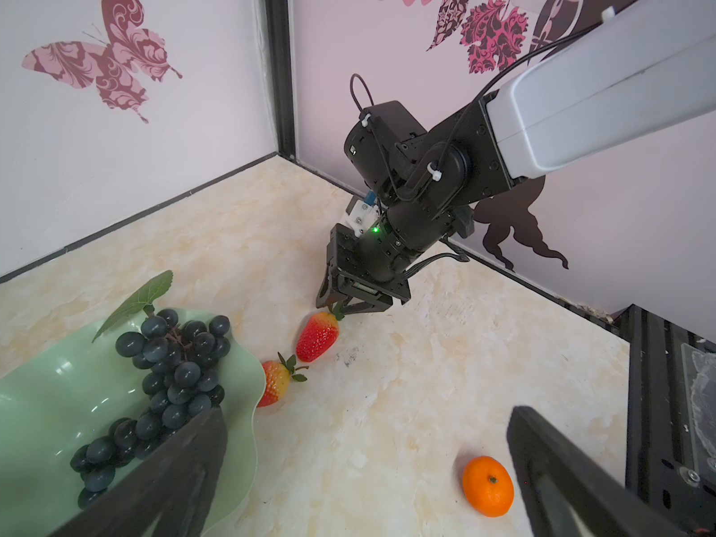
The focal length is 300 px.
With the origin at the red-yellow strawberry @ [276, 383] and x increasing to the left in the image, is the green leaf's x coordinate positive or negative? -> positive
Laying a cloth over one half of the frame, left or right, which half leaves the green leaf uncovered? -> right
If the gripper was sweeping leftward in the camera view to line up with the red green-capped strawberry @ [318, 342] and stopped now, which describes its error, stopped short or overshot? -> stopped short
